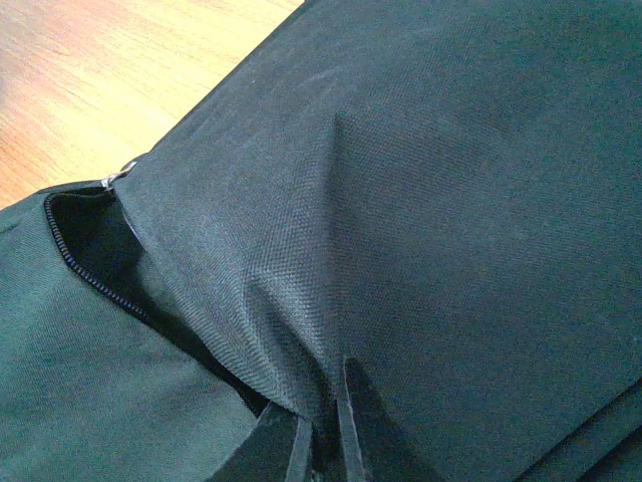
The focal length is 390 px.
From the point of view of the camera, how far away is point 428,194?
0.482 feet

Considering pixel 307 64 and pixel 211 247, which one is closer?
pixel 211 247

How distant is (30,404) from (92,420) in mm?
27

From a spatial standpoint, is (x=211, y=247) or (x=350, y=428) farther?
(x=211, y=247)

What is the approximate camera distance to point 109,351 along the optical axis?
17.7 centimetres

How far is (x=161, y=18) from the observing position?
1.359 feet

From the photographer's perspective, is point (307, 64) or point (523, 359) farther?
point (307, 64)

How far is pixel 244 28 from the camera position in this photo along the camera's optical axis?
376mm

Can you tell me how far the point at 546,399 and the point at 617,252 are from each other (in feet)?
0.21

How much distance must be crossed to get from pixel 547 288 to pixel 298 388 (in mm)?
119

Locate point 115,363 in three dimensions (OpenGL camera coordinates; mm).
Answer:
(-94, -56, -177)

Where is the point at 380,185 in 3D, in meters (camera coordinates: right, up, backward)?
(0.021, 0.020, -0.143)

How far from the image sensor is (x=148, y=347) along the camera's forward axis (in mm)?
180

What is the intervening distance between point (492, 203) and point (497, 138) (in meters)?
0.03

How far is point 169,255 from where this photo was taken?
0.422 ft

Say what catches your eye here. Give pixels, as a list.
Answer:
- zipper (79,268)

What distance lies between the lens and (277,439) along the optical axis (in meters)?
0.06

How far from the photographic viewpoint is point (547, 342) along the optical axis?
150 millimetres
